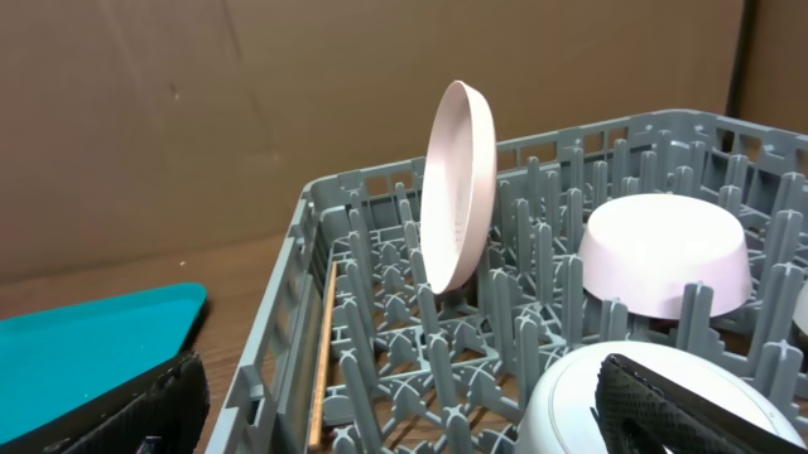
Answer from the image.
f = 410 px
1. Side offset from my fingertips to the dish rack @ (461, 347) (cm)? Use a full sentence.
To be in line with the dish rack @ (461, 347), the fingertips should slide 4.9 cm right.
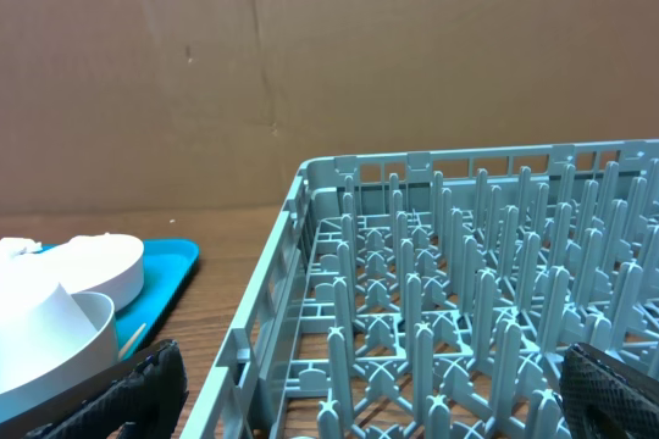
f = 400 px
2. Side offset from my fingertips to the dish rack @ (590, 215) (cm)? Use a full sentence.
To be in line with the dish rack @ (590, 215), the fingertips should slide 23.9 cm right.
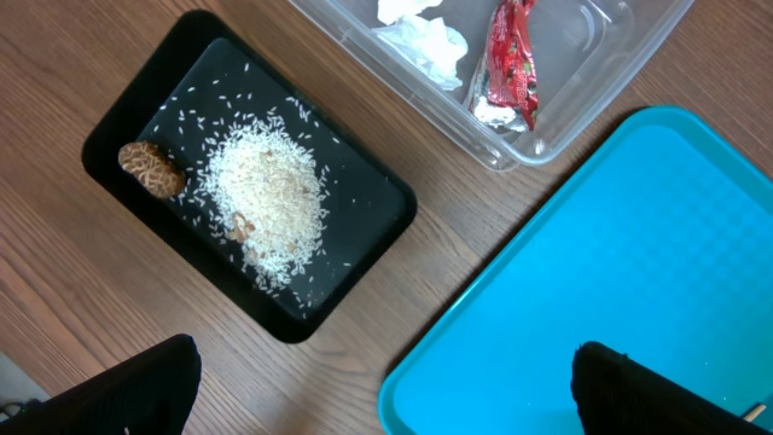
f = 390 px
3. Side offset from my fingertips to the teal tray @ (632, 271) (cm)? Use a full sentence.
To be in line with the teal tray @ (632, 271), the fingertips should slide 23.6 cm right.
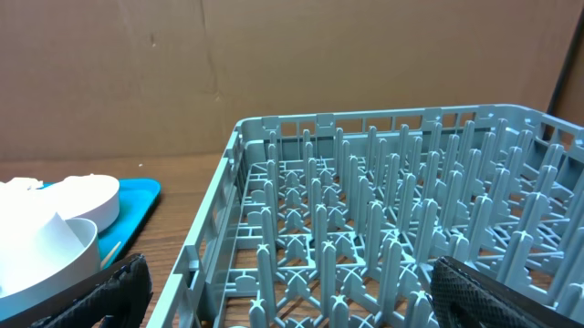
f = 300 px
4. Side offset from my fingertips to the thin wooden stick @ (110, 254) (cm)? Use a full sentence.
To be in line with the thin wooden stick @ (110, 254), the fingertips should slide 21.5 cm left.
